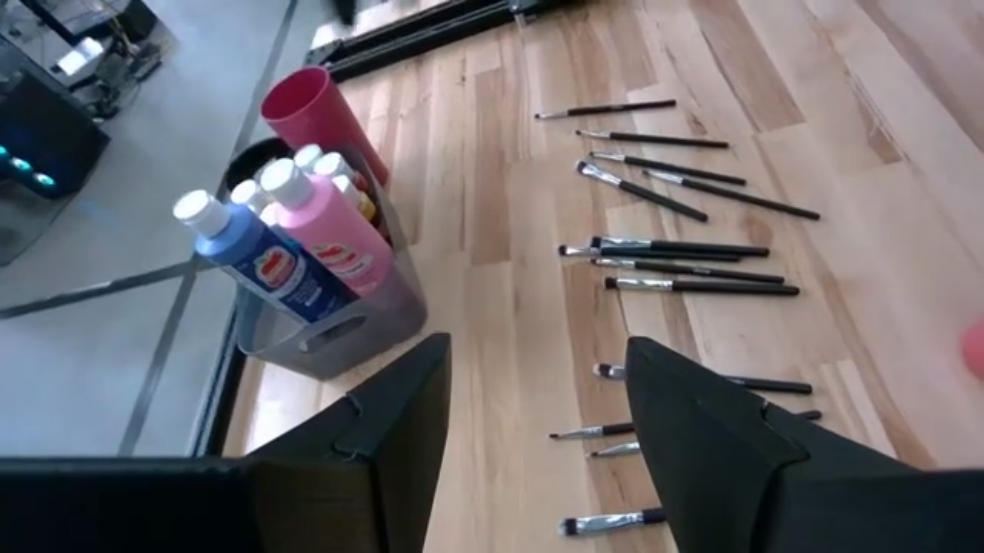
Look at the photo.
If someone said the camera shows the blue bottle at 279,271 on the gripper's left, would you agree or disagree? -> Agree.
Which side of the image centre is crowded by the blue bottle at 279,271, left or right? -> Left.
